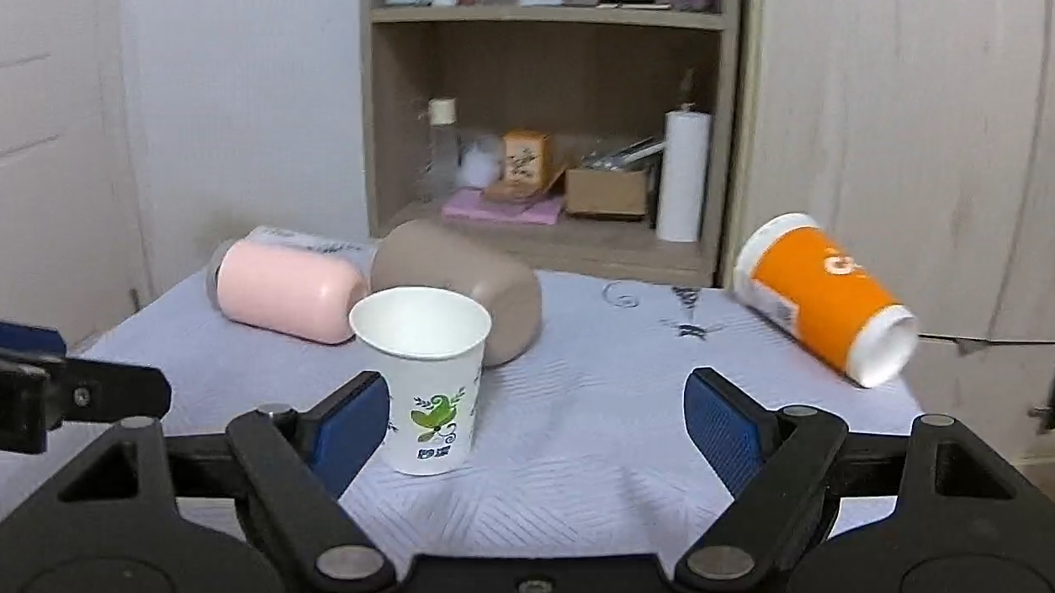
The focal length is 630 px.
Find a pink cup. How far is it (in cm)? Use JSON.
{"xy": [287, 289], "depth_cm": 40.6}
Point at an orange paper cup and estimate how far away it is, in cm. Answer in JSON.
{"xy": [792, 274], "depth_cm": 42.5}
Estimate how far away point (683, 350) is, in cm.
42.9
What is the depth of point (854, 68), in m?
0.617
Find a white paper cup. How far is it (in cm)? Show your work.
Position in the image: (422, 335)
Opposite edges: (412, 287), (457, 466)
Size in the image = √((457 − 412)² + (466 − 287)²) = 185 px
True size ≈ 9.8 cm
Distance = focal length × true size / size in the image = 630 × 9.8 / 185 = 33.4 cm
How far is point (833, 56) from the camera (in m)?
0.619
